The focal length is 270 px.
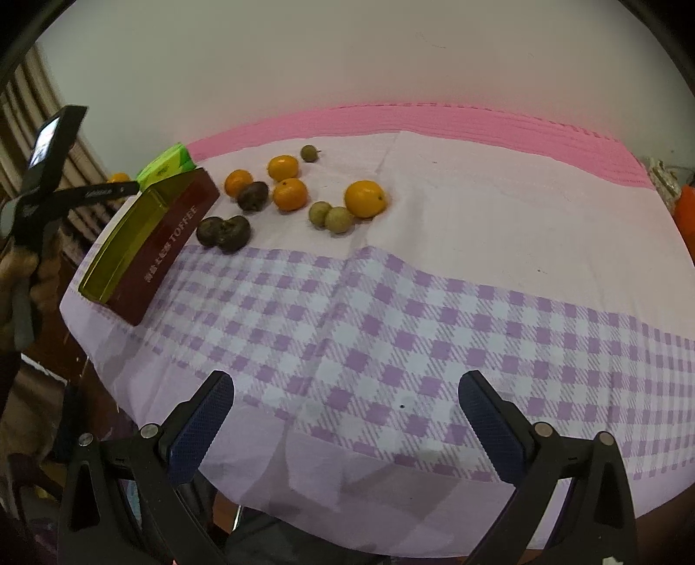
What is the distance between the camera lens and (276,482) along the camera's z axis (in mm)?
136

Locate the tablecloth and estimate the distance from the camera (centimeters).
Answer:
(391,330), 17.7 centimeters

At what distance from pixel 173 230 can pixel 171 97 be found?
563mm

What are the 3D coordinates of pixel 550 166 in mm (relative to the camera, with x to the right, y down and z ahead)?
(271, -169, 244)

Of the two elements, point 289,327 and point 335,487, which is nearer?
point 335,487

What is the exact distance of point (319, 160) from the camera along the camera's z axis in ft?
1.08

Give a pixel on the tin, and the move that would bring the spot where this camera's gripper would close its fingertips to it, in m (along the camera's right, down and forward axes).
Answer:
(173, 235), offset (-0.215, -0.111, 0.151)

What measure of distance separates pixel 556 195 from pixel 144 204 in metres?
0.62

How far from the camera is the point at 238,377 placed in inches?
7.20

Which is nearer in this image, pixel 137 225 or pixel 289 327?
pixel 289 327

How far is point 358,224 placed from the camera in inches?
9.49

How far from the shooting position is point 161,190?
0.37m

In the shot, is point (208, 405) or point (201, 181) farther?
point (201, 181)

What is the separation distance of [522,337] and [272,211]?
0.27m

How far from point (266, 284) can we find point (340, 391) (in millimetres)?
121

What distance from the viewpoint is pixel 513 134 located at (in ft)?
0.96

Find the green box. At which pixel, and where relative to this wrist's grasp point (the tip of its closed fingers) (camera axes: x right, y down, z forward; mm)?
(167,167), offset (-364, -299, 286)

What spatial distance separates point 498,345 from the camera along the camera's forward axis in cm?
15.8

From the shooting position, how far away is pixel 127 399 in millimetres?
190

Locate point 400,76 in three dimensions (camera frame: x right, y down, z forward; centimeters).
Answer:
(10.1, -39.8, 35.9)
